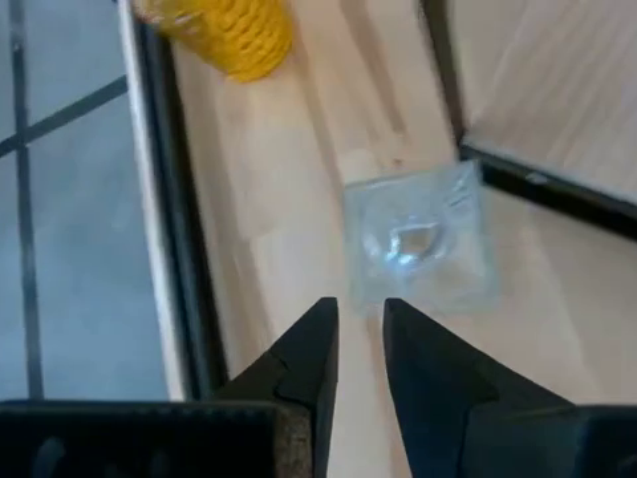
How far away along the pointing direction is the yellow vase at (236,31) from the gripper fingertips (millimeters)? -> 170
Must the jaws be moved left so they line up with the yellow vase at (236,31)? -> Yes.
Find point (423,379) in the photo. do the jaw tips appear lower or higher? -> Higher.
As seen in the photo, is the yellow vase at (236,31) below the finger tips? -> No.
